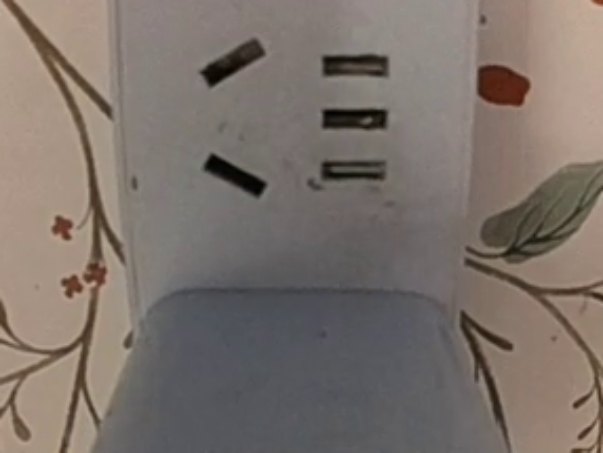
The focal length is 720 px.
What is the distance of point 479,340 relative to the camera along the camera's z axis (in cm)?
12.5

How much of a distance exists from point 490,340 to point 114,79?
0.079 metres

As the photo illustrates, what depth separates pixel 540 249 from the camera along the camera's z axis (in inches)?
4.71

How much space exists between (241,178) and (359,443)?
38 mm

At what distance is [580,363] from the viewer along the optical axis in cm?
12.7

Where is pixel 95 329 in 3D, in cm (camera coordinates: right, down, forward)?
(-3.6, 1.8, 12.2)

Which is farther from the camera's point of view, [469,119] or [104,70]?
[104,70]

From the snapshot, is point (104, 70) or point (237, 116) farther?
point (104, 70)

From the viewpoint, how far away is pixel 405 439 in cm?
6.0

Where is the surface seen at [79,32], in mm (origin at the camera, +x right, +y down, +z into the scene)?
(-35, -31, 107)

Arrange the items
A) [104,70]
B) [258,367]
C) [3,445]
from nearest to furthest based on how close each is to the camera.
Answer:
[258,367]
[104,70]
[3,445]

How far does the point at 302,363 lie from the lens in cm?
7.3

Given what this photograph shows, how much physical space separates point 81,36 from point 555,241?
0.085 m

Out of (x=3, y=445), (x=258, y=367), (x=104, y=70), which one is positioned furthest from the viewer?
(x=3, y=445)

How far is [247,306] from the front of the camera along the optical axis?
8.6 cm

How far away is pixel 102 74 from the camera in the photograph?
10.9 cm

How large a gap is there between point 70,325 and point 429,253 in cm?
6.6

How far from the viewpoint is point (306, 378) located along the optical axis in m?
0.070

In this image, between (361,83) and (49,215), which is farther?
(49,215)

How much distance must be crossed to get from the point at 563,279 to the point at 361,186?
5.4 centimetres

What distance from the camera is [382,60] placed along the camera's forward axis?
82mm

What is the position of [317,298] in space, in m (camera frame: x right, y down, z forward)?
(0.002, 0.009, 0.088)
